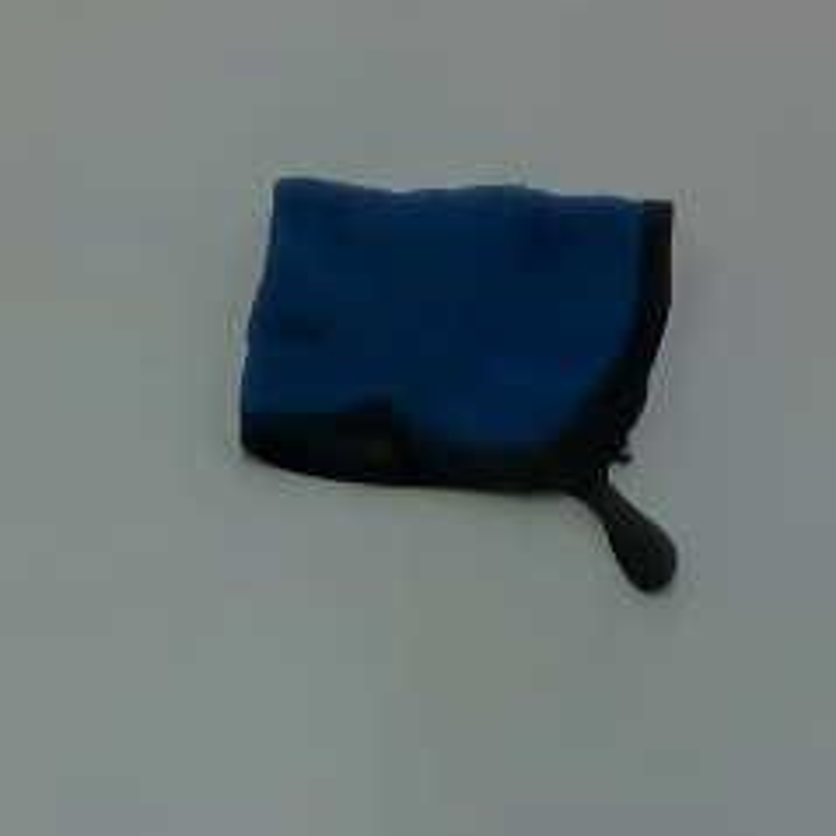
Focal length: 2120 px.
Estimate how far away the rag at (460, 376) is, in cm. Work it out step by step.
Actual size: about 11.2 cm
Endpoints: (247, 354), (644, 395)
Apparent size = sqrt((644 - 247)^2 + (395 - 354)^2) = 399 px
Depth = focal length * actual size / apparent size = 2120 * 11.2 / 399 = 59.5 cm
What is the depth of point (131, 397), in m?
0.611
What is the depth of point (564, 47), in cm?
68.6
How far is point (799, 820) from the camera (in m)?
0.537
